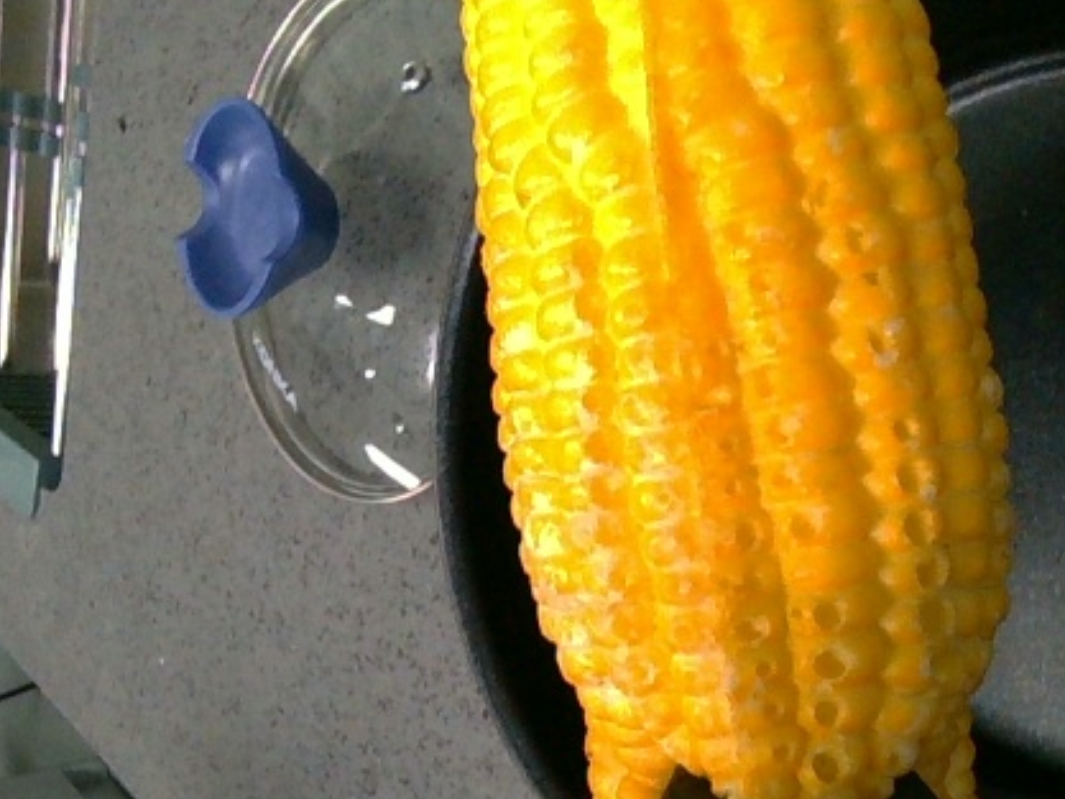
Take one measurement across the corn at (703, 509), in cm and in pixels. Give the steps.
Actual size ≈ 4.5 cm
Edge pixels: (516, 527), (1006, 480)
Apparent size = √((1006 − 516)² + (527 − 480)²) = 492 px
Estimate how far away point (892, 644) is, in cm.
8.4
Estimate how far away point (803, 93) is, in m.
0.08
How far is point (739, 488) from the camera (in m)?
0.08
